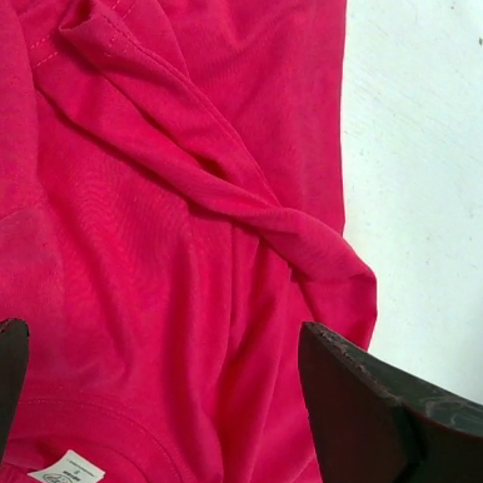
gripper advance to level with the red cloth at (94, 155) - 11.2 cm
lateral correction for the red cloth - left 3.6 cm
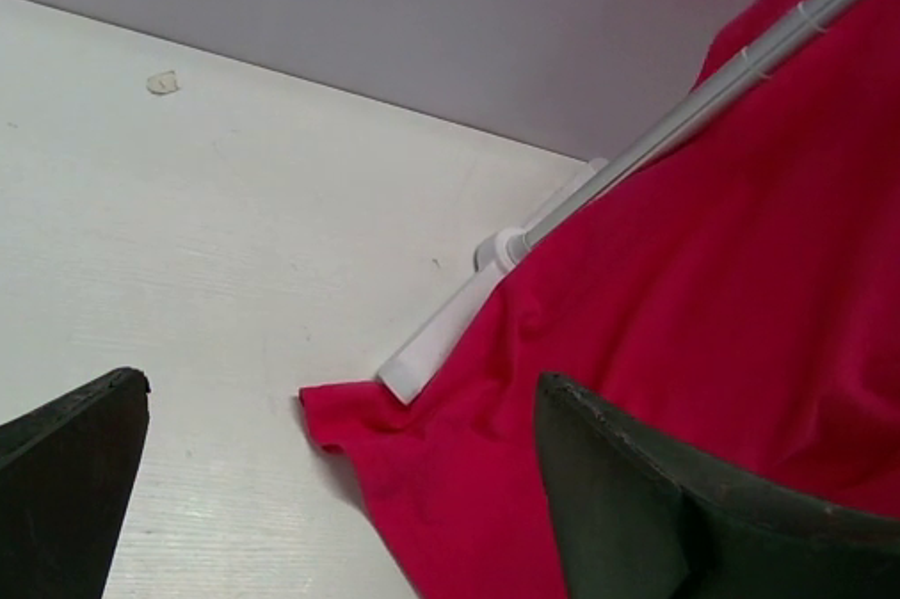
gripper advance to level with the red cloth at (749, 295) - 16.6 cm
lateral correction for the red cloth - right 21.7 cm
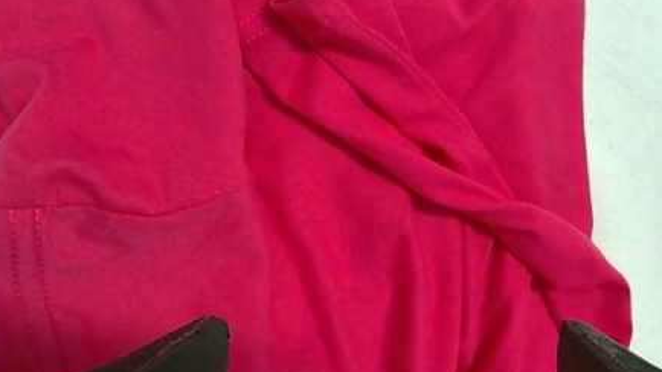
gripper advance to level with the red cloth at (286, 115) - 12.9 cm
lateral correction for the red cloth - left 4.9 cm
